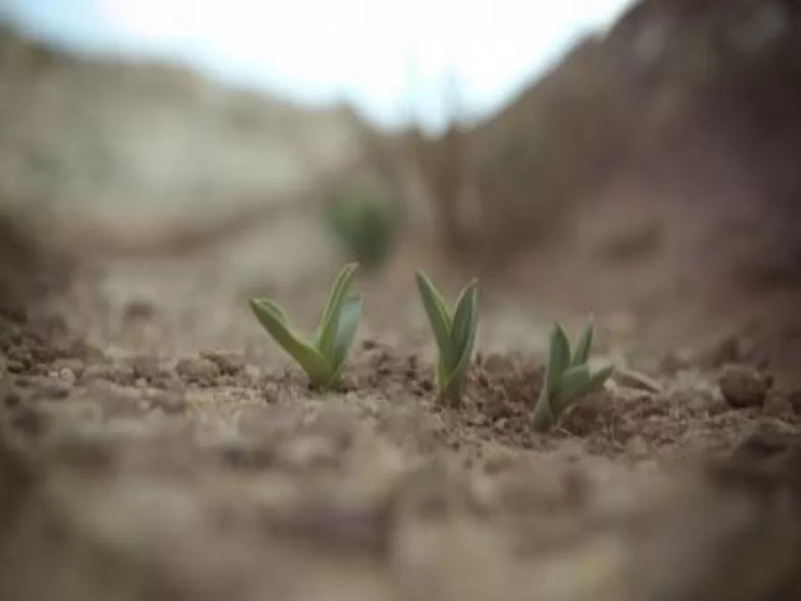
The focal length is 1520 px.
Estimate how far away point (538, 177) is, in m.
1.038
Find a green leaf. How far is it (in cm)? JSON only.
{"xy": [464, 341], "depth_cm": 48.3}
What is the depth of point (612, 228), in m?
0.930
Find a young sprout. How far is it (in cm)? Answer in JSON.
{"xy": [451, 335], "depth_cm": 48.4}
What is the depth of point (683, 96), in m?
0.888
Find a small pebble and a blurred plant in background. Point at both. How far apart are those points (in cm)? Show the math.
Small pebble: at (744, 386), depth ≈ 50.3 cm
Blurred plant in background: at (365, 224), depth ≈ 105.6 cm
Gap across the image ≈ 16.0 cm
Depth gap = 105.6 − 50.3 = 55.3 cm
Straight-line distance = √(gap across the image² + depth gap²) = √(16.0² + 55.3²) = 57.6 cm
